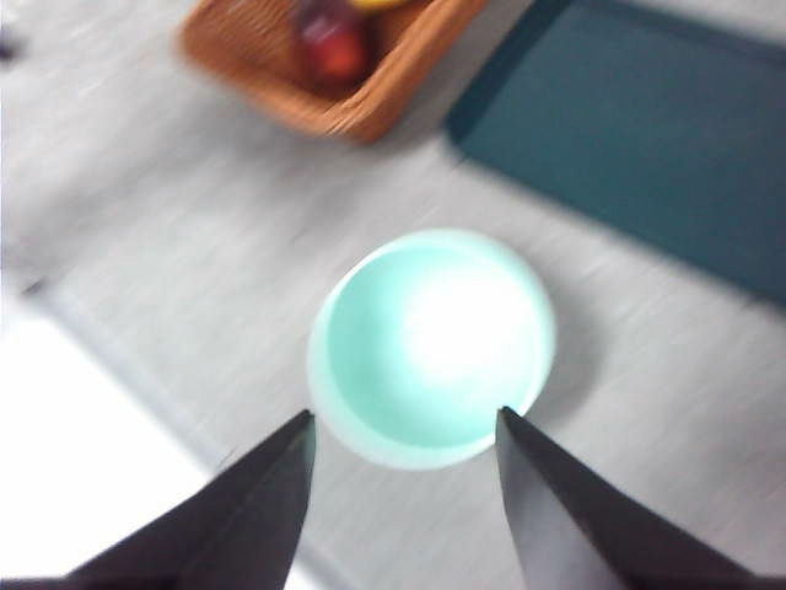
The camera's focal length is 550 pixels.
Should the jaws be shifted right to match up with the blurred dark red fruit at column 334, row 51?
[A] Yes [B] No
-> B
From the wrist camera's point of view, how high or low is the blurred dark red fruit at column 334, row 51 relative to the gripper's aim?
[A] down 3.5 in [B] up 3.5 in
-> B
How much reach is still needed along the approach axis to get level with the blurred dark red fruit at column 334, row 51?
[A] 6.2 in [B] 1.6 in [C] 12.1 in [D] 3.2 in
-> C
